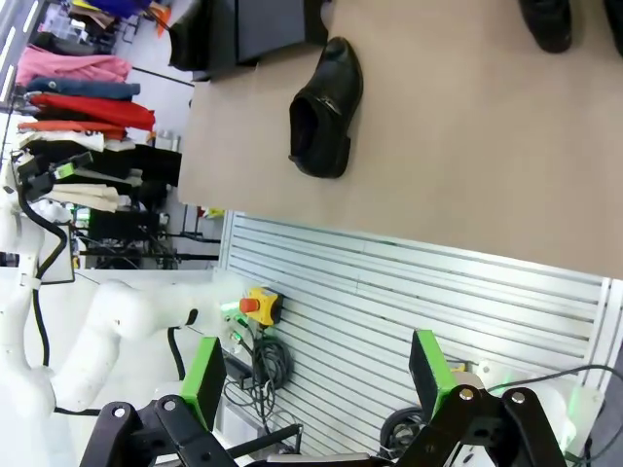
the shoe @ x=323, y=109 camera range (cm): 53.9
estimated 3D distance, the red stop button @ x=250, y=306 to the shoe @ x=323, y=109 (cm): 50.6
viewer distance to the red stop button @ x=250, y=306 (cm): 84.0
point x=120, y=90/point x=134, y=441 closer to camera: point x=134, y=441
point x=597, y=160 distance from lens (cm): 33.7
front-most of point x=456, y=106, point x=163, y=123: point x=456, y=106
